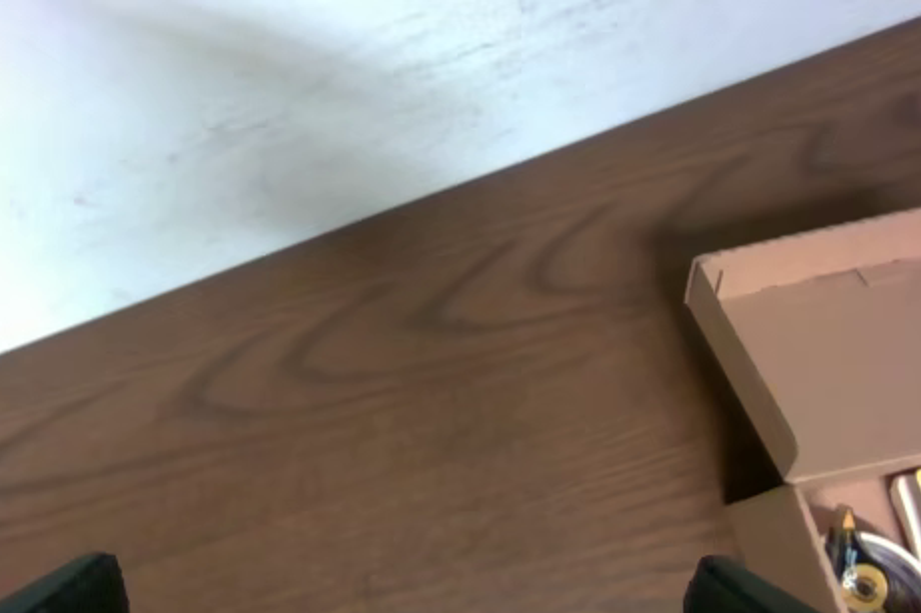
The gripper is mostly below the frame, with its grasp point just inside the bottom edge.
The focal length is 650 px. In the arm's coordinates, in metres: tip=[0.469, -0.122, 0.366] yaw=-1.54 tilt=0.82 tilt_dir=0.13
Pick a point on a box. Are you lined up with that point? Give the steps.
Box: at (866, 316)
Spot straight below the gripper: (450, 603)
Gap right in the image ≈ 0.264 m
Gap up in the image ≈ 0.170 m
Image right, in the arm's axes = (cos(yaw), sin(yaw)) = (cos(-1.54), sin(-1.54)) = (0.031, -1.000)
Image up, in the arm's axes = (-sin(yaw), cos(yaw)) = (1.000, 0.031)
Move = gap right · image right + gap up · image up = 0.264 · (0.031, -1.000) + 0.170 · (1.000, 0.031) = (0.178, -0.259) m
Goal = tip + move = (0.469, -0.122) + (0.178, -0.259) = (0.647, -0.381) m
Distance to move = √(0.178² + (-0.259)²) = 0.314 m
Lined up (within 0.02 m)? 0.314 ≥ 0.02, so no
